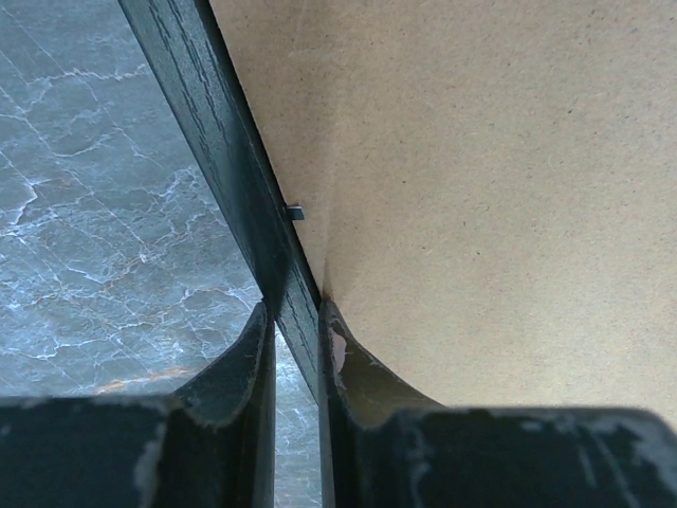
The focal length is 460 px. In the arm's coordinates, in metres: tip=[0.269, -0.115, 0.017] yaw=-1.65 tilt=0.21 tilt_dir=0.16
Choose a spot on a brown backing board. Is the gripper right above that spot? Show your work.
Brown backing board: at (504, 138)
Going straight down, the gripper lands at: (299, 296)
Gap right in the picture ~ 0.053 m
Gap up in the picture ~ 0.058 m
Picture right, in the arm's axes = (cos(yaw), sin(yaw)) = (cos(-1.65), sin(-1.65)) = (-0.079, -0.997)
Picture up, in the arm's axes = (-sin(yaw), cos(yaw)) = (0.997, -0.079)
Move = gap right * picture right + gap up * picture up = 0.053 * (-0.079, -0.997) + 0.058 * (0.997, -0.079) = (0.054, -0.057) m
Target = tip + move = (0.269, -0.115) + (0.054, -0.057) = (0.323, -0.172) m
Distance to move = sqrt(0.054**2 + (-0.057)**2) = 0.079 m
Lined up (within 0.02 m)? 0.079 >= 0.02, so no
